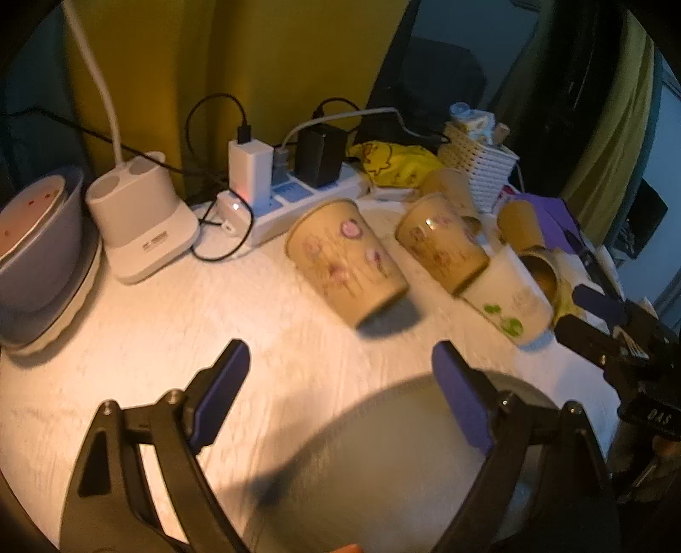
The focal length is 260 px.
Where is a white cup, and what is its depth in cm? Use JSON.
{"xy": [507, 294], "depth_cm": 19.4}
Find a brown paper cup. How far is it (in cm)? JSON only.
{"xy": [332, 244], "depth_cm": 18.0}
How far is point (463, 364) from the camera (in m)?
0.092
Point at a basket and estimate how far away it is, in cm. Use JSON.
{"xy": [488, 166], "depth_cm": 31.0}
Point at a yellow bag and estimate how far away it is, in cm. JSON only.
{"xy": [396, 166], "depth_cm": 29.7}
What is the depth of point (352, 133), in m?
0.328
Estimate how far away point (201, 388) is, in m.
0.078
